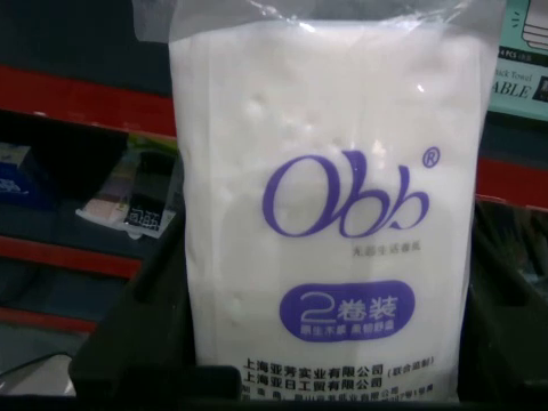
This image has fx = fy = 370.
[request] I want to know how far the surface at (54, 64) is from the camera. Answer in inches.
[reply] about 13.6 in
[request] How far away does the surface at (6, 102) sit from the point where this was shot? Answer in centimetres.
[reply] about 34.4 cm
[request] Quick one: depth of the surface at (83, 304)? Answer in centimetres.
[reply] about 104.6 cm
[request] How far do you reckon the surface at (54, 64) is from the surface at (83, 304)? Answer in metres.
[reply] about 0.867 m
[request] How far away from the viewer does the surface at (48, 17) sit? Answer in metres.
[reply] about 0.377 m
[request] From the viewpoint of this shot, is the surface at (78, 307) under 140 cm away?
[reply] yes
